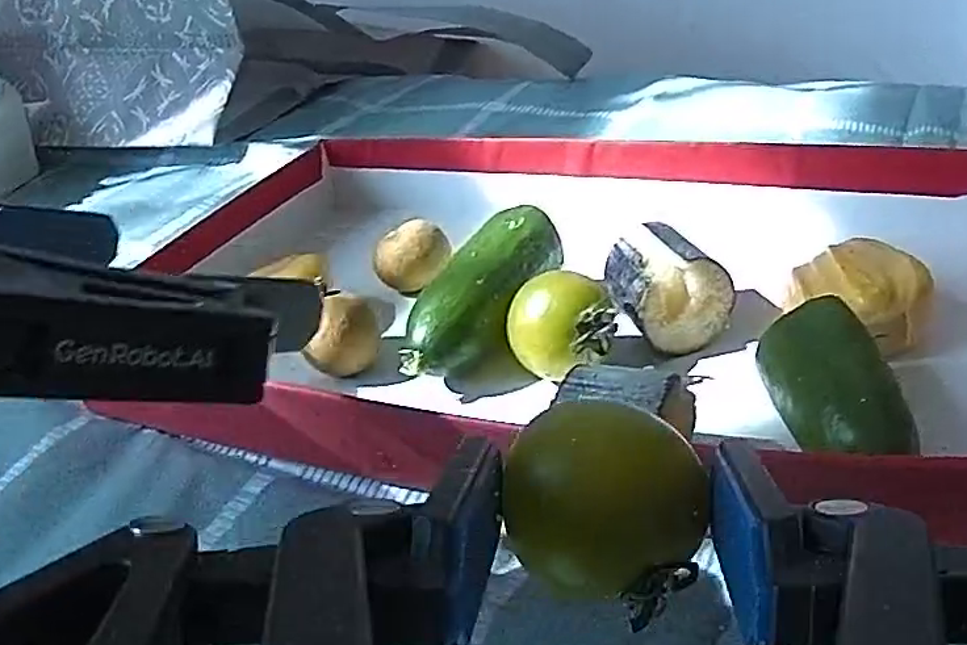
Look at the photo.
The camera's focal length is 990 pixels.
If the green cucumber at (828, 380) were mistakenly moved to exactly where the green tomato at (559, 321) is, would it shift to the right or left?
A) right B) left
B
If the green tomato at (559, 321) and the green cucumber got mixed up and traded places, where would the green tomato at (559, 321) sit relative to the green cucumber afterward, right or left?
A) left B) right
B
